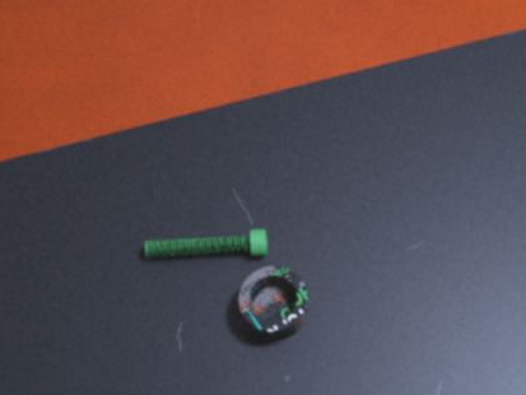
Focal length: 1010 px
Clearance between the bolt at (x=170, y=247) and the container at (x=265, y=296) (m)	0.010
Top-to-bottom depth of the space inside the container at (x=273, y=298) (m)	0.012
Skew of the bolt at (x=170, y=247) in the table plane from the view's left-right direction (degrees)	1
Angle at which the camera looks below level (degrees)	64
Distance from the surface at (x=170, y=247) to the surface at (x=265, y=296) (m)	0.050
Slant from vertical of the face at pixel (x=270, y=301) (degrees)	90
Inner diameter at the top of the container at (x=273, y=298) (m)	0.021
